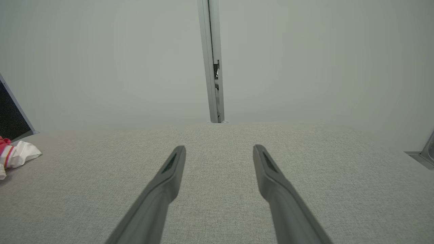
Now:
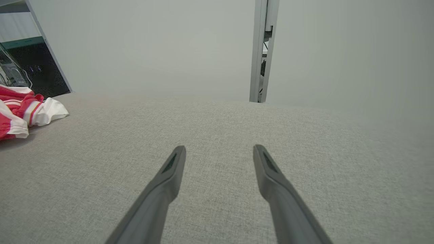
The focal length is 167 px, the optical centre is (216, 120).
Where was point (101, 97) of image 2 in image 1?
[71, 134]
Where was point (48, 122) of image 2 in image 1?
[22, 163]
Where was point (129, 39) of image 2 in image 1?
[93, 78]
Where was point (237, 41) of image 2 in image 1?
[191, 74]
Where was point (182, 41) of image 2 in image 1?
[145, 77]
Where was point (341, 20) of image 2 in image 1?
[267, 53]
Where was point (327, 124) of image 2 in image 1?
[259, 134]
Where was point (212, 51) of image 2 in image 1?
[172, 83]
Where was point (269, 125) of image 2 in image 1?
[216, 140]
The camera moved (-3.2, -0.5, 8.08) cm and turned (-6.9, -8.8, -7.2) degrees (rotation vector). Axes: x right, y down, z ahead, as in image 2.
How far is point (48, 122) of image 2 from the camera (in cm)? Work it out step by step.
Same point in image 1: (22, 163)
Lens distortion: too large to triangulate
Estimated depth ≈ 29.6 cm
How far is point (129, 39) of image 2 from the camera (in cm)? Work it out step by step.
Same point in image 1: (93, 78)
Lens distortion: small
Without the rotation = (93, 78) rotated by (6.9, 8.8, 7.2) degrees = (132, 48)
Shift in y = 48 - 39 = 9 px, too small to triangulate
Estimated depth ≈ 56.9 cm
